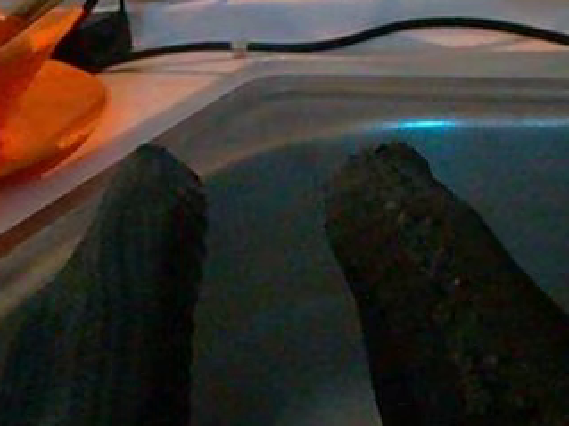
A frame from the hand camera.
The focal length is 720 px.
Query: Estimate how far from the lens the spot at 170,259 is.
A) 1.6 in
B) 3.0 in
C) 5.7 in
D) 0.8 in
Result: B
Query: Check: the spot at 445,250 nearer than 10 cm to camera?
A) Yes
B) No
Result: A
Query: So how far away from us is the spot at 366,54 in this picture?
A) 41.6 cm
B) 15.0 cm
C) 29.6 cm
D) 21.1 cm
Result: A
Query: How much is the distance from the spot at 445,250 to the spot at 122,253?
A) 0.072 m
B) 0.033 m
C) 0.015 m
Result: B
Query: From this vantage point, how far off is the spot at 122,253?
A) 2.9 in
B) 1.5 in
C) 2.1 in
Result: A
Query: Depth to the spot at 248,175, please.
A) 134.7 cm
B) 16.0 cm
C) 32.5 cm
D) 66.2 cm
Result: C
